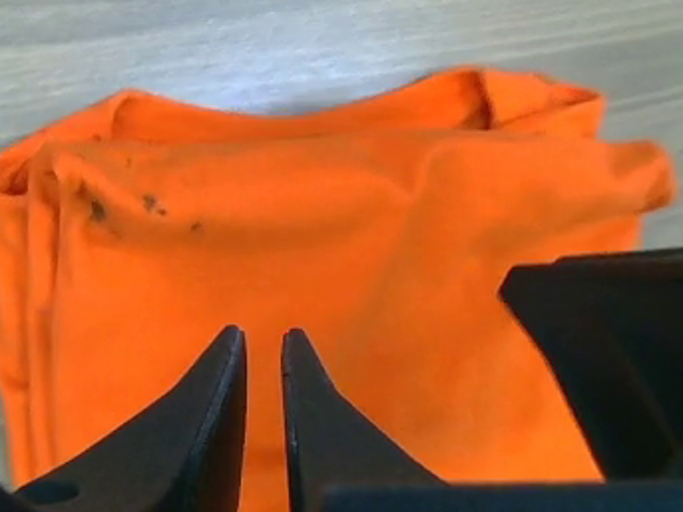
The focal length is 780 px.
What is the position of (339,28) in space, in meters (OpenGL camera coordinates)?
(-0.001, 0.078, -0.268)

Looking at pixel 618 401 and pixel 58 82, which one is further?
pixel 58 82

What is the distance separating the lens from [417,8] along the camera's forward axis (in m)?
0.28

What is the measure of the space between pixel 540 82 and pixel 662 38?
2.91 inches

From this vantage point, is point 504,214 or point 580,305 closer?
point 580,305

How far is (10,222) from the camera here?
0.707ft

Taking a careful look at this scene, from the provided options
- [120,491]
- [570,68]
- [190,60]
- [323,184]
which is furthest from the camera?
[570,68]

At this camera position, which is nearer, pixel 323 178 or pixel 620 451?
pixel 620 451

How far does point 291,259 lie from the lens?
23.3 centimetres

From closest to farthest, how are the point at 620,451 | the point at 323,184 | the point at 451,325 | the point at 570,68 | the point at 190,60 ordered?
the point at 620,451, the point at 323,184, the point at 190,60, the point at 451,325, the point at 570,68

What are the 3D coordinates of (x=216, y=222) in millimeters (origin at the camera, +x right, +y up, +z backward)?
(-35, 9, -214)

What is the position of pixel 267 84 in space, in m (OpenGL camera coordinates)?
(-0.025, 0.057, -0.259)

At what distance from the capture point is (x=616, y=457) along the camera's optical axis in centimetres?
20.5

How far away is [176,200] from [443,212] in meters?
0.09

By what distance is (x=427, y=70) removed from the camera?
284mm

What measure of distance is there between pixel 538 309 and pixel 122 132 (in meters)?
0.13

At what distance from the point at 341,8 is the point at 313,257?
3.62 inches

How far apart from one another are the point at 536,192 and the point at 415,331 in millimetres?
63

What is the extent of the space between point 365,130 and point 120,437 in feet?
0.55

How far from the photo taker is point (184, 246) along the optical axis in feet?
0.71

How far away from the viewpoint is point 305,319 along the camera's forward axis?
24.2 cm

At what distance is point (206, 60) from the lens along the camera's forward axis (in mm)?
249

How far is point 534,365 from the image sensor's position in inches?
11.16
